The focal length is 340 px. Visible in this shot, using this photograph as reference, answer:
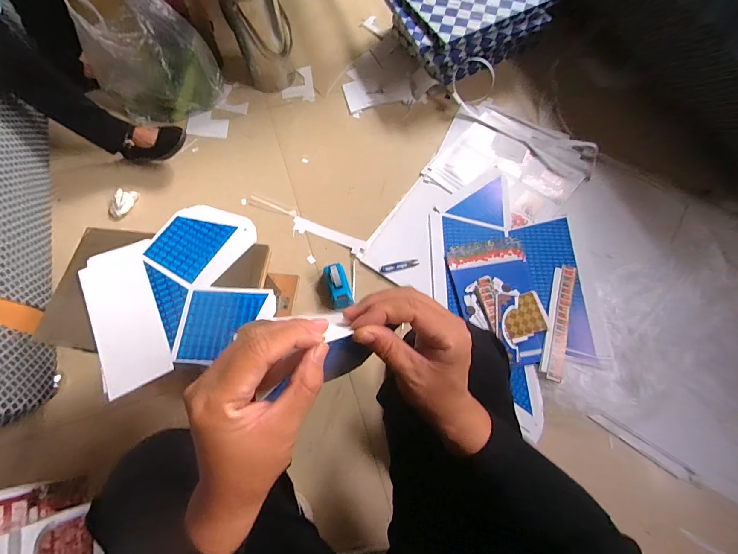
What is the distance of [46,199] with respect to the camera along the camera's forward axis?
0.862 metres

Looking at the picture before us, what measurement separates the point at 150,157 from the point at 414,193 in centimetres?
78.0

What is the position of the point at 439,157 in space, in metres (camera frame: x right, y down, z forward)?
(0.219, -0.371, 1.049)

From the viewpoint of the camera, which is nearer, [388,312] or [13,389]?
[388,312]

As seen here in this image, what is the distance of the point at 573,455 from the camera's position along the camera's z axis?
83.2 centimetres

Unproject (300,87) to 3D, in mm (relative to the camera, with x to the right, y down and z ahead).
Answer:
(-234, -645, 1152)

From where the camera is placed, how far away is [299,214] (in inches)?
38.64

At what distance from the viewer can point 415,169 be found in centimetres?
103.7

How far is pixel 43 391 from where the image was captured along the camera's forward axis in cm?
69.6

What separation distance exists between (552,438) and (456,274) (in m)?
0.483

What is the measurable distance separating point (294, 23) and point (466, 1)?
0.646 m

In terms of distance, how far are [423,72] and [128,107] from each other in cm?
96.2

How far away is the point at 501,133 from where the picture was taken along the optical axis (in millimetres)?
1097

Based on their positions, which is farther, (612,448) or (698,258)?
(698,258)

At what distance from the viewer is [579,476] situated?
839 mm

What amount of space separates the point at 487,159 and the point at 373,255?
18.87 inches

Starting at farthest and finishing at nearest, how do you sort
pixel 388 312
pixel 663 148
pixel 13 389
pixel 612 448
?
pixel 663 148, pixel 612 448, pixel 13 389, pixel 388 312

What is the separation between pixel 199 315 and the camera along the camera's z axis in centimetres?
52.9

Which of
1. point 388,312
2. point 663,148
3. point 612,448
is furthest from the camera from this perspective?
point 663,148

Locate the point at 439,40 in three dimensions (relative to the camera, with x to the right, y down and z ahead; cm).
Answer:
(20.0, -66.9, 95.8)

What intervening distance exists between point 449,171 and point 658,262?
599 mm

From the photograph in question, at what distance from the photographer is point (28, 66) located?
0.811 metres

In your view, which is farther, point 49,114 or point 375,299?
point 49,114
